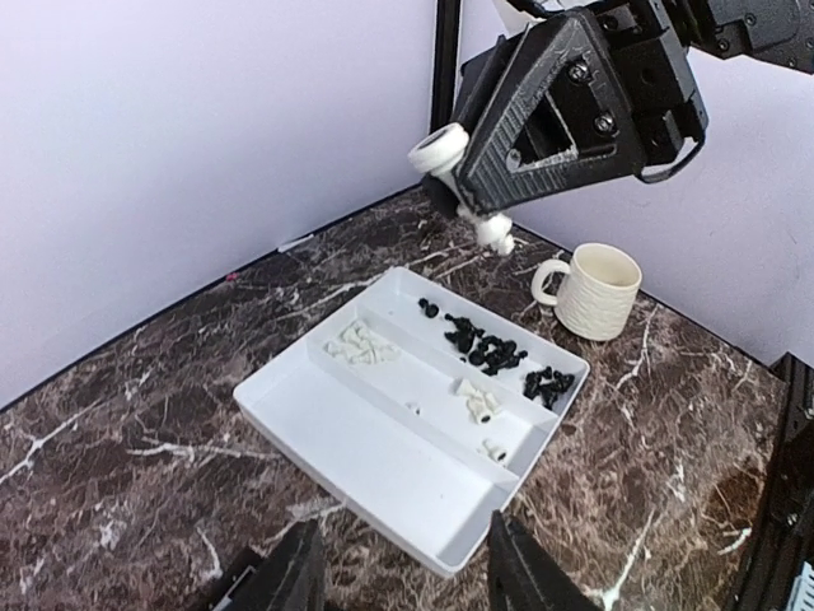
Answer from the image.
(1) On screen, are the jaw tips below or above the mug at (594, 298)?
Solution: below
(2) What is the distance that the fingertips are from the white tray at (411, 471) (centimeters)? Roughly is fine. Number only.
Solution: 30
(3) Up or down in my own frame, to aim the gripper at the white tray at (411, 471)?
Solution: down
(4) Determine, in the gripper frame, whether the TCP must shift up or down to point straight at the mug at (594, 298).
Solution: down
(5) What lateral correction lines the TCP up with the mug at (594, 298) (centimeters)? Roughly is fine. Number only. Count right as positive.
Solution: 23
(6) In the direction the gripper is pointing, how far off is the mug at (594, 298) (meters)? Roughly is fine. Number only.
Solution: 0.38
